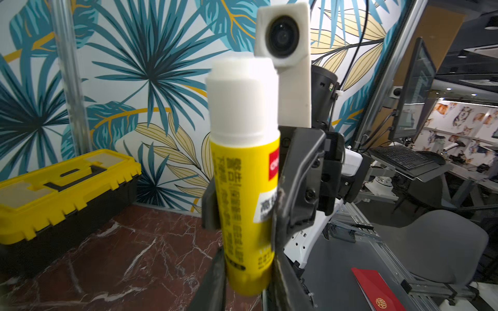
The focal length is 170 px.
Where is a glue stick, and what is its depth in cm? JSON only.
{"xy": [242, 80], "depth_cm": 4.7}
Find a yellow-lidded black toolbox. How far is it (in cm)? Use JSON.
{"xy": [57, 202], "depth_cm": 42.4}
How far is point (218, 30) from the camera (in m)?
0.537
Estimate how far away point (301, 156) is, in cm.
9.3
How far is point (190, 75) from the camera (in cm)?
58.4
